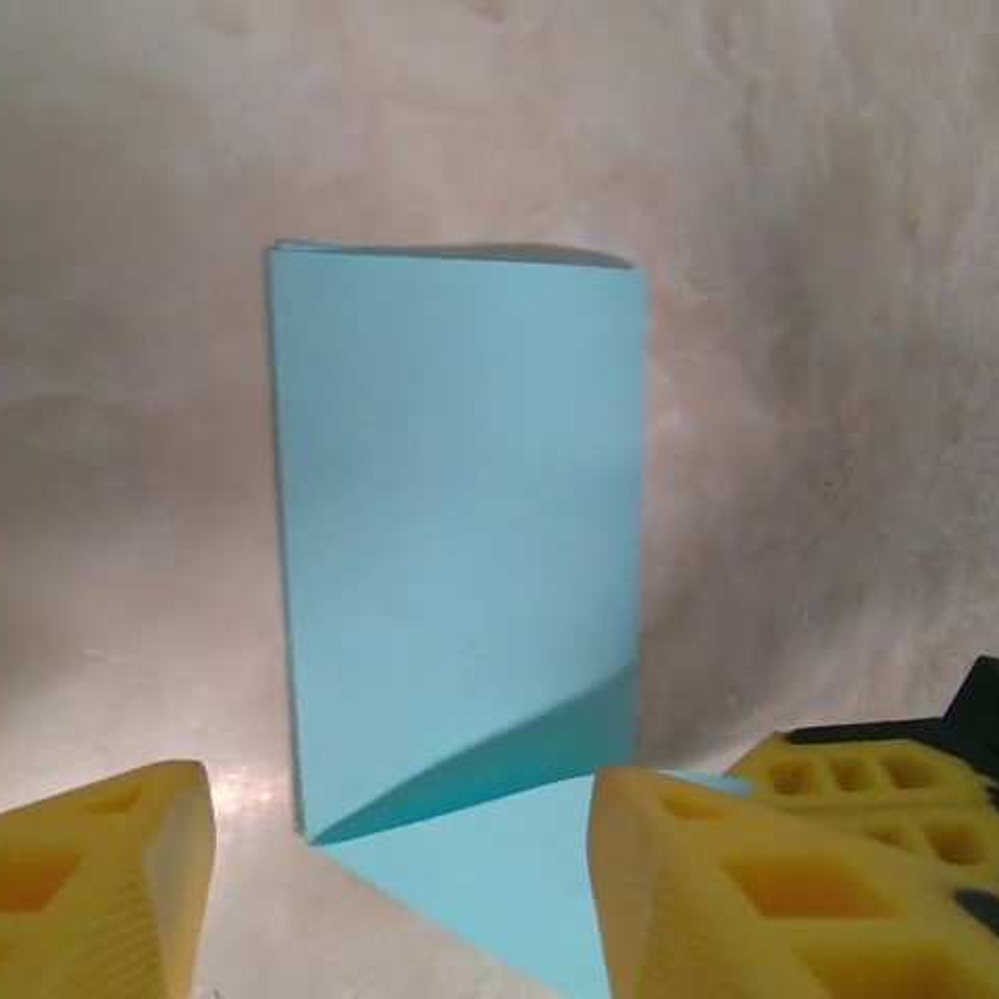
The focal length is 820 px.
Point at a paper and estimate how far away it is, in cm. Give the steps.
Pixel: (460, 390)
Endpoints: (456, 250), (456, 931)
Apparent size = 931 - 250 = 681 px
Physical size ≈ 13.9 cm
Depth = focal length × physical size / apparent size = 820 × 13.9 / 681 = 16.7 cm
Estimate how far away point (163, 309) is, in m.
0.114
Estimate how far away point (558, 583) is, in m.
0.182
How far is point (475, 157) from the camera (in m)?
0.149
